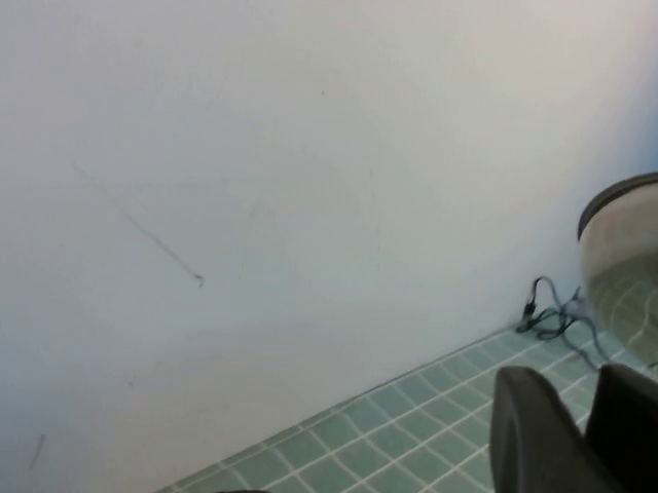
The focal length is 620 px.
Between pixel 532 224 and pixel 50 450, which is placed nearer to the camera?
pixel 50 450

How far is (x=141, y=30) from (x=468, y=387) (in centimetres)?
62.2

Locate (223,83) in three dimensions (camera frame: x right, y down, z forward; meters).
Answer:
(-0.065, -0.111, 0.401)

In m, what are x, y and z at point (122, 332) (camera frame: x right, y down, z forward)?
(-0.142, 0.054, 0.437)

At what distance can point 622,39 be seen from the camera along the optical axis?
0.700 metres

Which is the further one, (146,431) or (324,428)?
(324,428)

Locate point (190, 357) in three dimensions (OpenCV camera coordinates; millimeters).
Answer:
(-107, 82, 496)

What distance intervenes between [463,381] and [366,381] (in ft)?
0.582

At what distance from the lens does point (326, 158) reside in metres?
0.492

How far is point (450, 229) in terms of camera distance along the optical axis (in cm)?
65.5

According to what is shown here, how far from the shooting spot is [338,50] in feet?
1.465

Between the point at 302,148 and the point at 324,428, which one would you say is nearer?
the point at 302,148

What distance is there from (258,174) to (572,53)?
387 millimetres

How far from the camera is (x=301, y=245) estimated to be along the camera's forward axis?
52.4 centimetres

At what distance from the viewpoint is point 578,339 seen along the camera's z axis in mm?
961

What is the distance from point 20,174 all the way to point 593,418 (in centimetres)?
32.0

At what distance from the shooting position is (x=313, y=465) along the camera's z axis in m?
0.623

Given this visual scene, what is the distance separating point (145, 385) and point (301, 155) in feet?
0.698

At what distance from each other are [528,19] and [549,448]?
56.2 cm

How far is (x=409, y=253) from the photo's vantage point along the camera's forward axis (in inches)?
24.69

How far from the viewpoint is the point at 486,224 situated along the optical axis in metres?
0.701

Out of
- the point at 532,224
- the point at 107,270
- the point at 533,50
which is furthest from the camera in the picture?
the point at 532,224

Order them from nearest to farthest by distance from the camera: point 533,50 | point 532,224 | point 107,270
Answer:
point 107,270
point 533,50
point 532,224
